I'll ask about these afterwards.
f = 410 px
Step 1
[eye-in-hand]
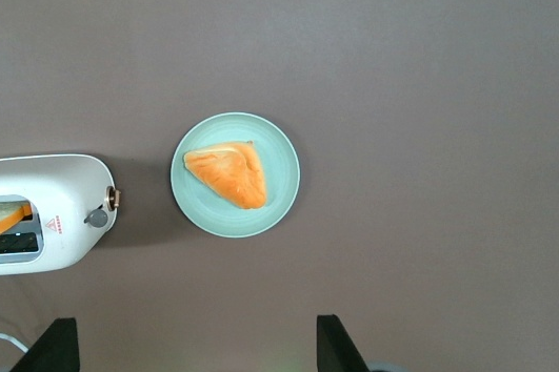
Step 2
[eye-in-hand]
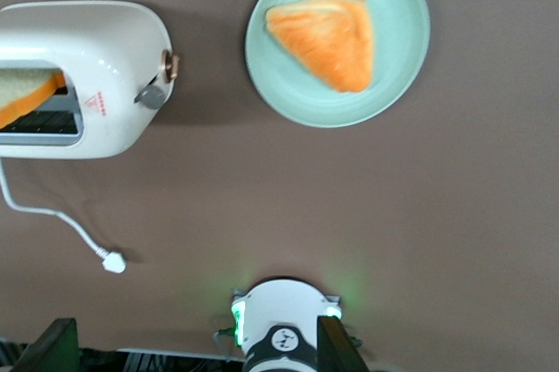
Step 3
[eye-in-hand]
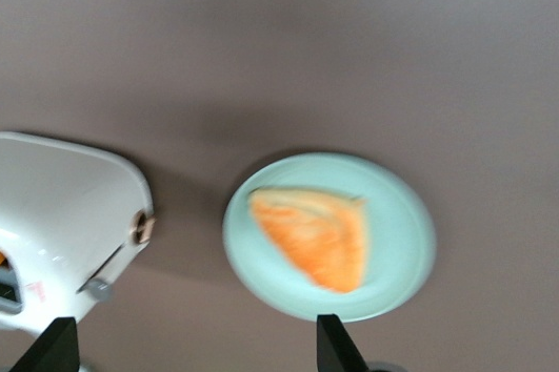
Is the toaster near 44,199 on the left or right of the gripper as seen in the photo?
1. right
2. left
2. left
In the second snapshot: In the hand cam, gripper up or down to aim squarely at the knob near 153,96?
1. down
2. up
2. up
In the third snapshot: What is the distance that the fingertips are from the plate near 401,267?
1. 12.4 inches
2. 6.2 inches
1. 12.4 inches
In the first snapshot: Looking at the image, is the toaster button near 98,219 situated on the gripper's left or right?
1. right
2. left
2. left
